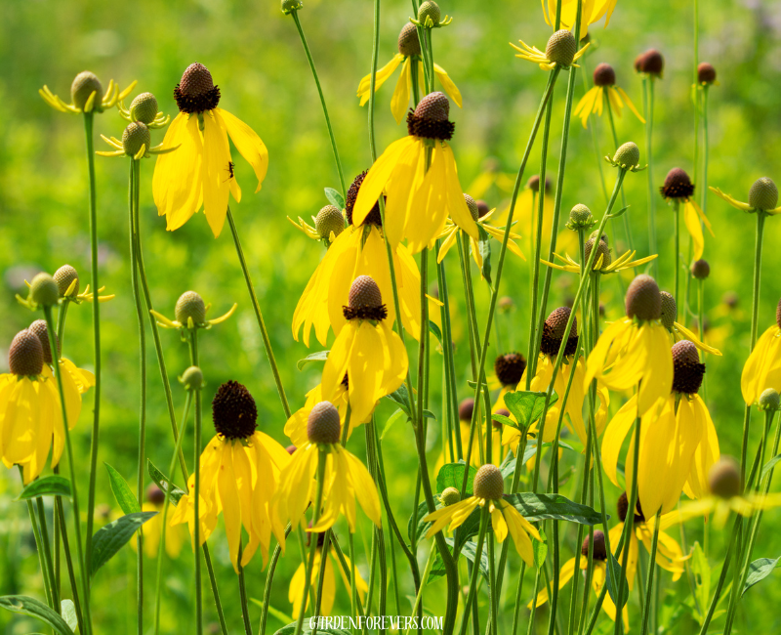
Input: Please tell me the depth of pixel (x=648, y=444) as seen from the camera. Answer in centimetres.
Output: 49.2 centimeters
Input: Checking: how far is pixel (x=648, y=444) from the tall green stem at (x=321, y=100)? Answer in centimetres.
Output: 20.2 centimeters
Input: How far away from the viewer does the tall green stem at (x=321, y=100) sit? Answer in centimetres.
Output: 54.2 centimeters
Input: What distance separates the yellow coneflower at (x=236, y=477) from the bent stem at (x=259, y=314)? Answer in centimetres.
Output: 6.8 centimeters
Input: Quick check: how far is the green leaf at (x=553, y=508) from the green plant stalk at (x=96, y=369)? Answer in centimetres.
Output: 17.9 centimeters
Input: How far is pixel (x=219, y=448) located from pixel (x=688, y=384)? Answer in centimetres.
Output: 18.9 centimeters
